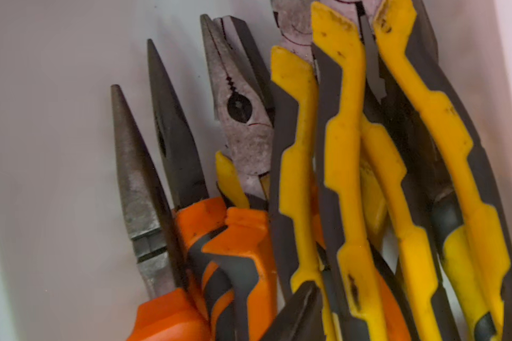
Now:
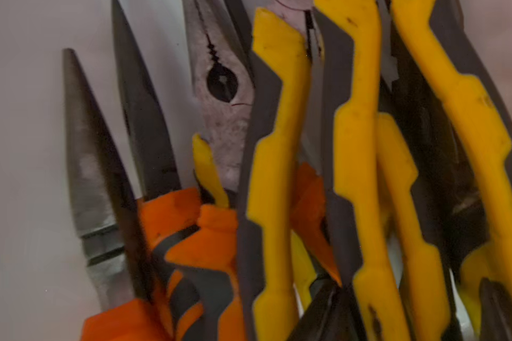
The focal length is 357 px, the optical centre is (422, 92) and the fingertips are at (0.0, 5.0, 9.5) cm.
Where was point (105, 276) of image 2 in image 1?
[151, 271]
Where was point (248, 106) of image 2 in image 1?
[261, 125]
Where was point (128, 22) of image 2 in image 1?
[161, 60]
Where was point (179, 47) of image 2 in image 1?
[202, 78]
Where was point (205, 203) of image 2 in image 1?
[230, 207]
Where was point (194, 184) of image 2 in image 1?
[218, 193]
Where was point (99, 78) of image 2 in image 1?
[138, 107]
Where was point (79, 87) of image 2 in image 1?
[125, 115]
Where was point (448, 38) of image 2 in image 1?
[421, 63]
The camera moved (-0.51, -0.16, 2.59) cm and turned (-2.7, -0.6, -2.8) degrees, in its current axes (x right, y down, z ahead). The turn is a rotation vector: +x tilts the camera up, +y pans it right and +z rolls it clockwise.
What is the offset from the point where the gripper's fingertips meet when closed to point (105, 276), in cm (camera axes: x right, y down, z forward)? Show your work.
Same point in image 1: (151, 271)
Lens distortion: small
Corrected for the turn = (151, 271) rotated by (2.7, 0.6, 2.8) degrees = (155, 236)
Disparity in x = 155 - 105 = 50 px
Pixels from centre = 155 - 422 = -267 px
Depth = (focal length * move right - pixels from centre * move ahead) / disparity = (357 * (-0.51) - (-267) * 2.59) / 50 = (-182.07 - (-691.53)) / 50 = 509.46 / 50 = 10.2 cm
Right of the camera ≈ -9.1 cm
Down from the camera ≈ 4.9 cm
Offset = (right, down, depth) - fingertips = (-9.1, 4.9, 10.2) - (0.0, 5.0, 9.5) = (-9.1, -0.1, 0.7) cm
Between the fingers? no
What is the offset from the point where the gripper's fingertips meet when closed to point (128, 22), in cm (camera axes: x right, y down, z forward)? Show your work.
Same point in image 1: (161, 60)
Lens distortion: small
Corrected for the turn = (161, 60) rotated by (2.7, 0.6, 2.8) degrees = (167, 31)
Disparity in x = 167 - 128 = 39 px
Pixels from centre = 167 - 422 = -255 px
Depth = (focal length * move right - pixels from centre * move ahead) / disparity = (357 * (-0.51) - (-255) * 2.59) / 39 = (-182.07 - (-660.45)) / 39 = 478.38 / 39 = 12.3 cm
Right of the camera = (x - centre x) * depth / focal length = (128 - 422) * 12.3 / 357 = -10.1 cm
Down from the camera = (y - centre y) * depth / focal length = (22 - 92) * 12.3 / 357 = -2.4 cm
Offset = (right, down, depth) - fingertips = (-10.1, -2.4, 12.3) - (0.0, 5.0, 9.5) = (-10.1, -7.4, 2.8) cm
Between the fingers? no
